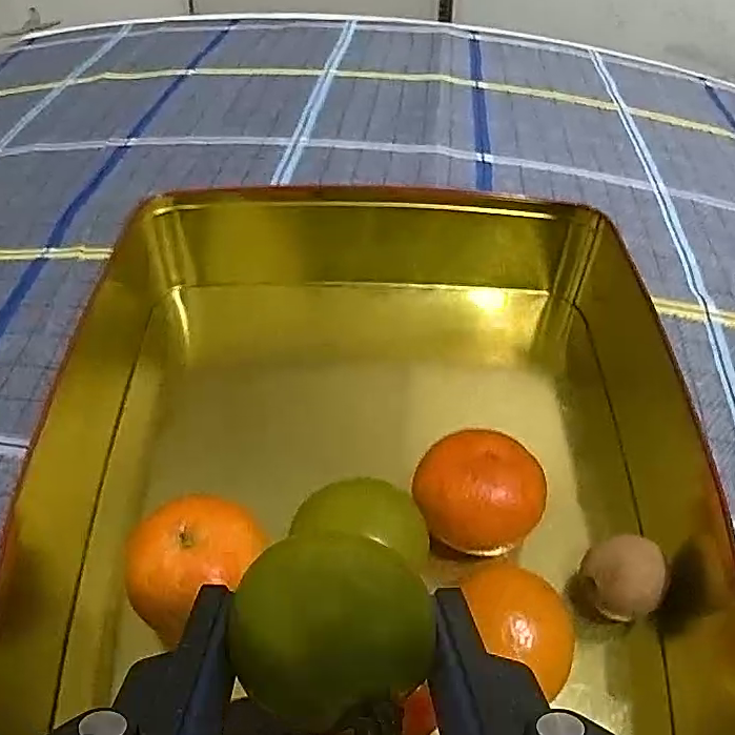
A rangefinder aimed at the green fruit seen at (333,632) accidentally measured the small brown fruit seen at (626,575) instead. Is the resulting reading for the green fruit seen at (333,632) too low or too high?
too high

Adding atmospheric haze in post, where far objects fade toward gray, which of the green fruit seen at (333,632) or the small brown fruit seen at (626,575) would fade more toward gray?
the small brown fruit

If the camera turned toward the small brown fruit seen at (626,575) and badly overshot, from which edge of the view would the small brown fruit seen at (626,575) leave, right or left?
left

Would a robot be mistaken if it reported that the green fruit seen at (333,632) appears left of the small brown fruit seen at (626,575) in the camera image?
no

